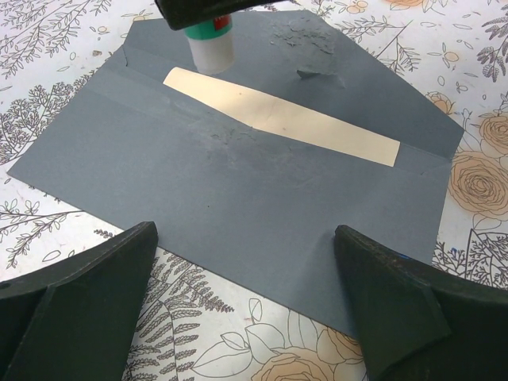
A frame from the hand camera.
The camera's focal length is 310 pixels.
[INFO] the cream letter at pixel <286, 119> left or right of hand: right
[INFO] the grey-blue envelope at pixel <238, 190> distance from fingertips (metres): 0.024
